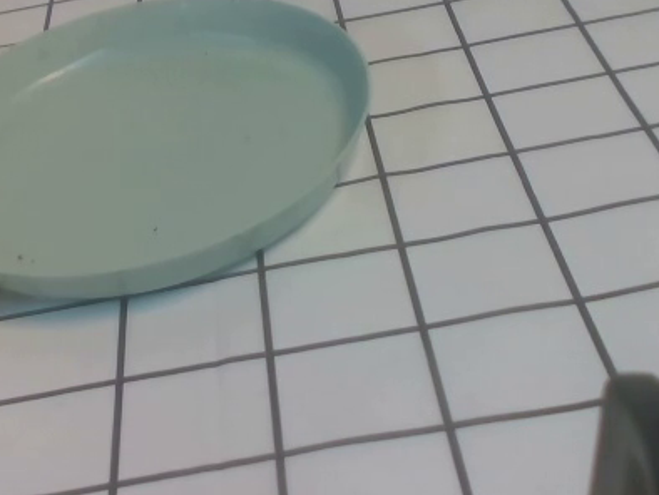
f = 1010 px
What depth would a depth sensor at the camera report for pixel (219,425)? [cm]
30.2 centimeters
Would you say pixel (107,229) or pixel (390,24) is farther from the camera?
Pixel (390,24)
Please report the distance between the lens and pixel (542,224). [cm]
35.3 centimeters
Looking at this photo, what's the depth of pixel (439,490)? [cm]
27.4 centimeters
What's the depth to pixel (337,204)? [cm]
37.6 centimeters
From this vantage point, how far off is pixel (618,59)? [cm]
42.6 centimeters
Please give distance of pixel (618,59) from pixel (439,490). [cm]
22.7 centimeters
